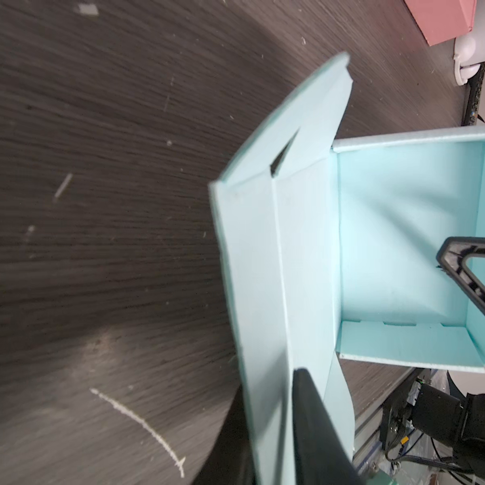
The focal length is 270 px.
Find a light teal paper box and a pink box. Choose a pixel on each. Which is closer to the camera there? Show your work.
Light teal paper box: at (333, 231), depth ~ 20.7 cm
Pink box: at (443, 17), depth ~ 27.9 cm
Depths: 20.7 < 27.9
Closer: light teal paper box
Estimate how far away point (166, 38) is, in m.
0.111
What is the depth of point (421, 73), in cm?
32.0
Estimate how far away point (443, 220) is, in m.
0.199
